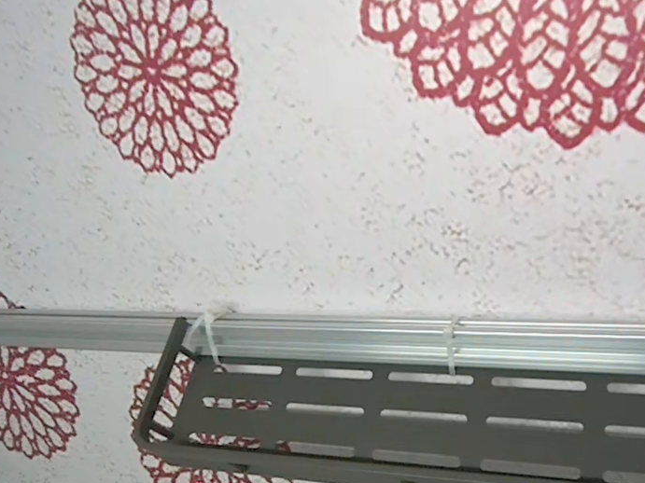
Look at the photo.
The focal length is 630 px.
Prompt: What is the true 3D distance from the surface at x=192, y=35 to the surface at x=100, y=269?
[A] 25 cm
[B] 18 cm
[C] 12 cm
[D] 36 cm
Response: A

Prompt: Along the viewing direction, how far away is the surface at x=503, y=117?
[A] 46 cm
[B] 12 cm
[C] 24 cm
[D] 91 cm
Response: A

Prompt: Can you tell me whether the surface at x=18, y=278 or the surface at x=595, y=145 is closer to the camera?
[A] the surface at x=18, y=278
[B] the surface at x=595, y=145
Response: B

